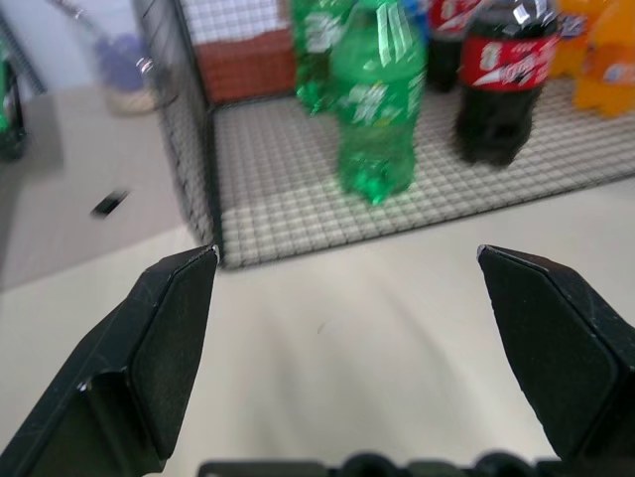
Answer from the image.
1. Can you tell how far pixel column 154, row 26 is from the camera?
225 mm
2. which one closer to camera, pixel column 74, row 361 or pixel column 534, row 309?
Pixel column 74, row 361
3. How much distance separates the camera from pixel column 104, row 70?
466 mm
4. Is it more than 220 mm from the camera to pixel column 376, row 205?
Yes
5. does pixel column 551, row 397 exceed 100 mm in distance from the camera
No
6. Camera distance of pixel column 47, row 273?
300 mm
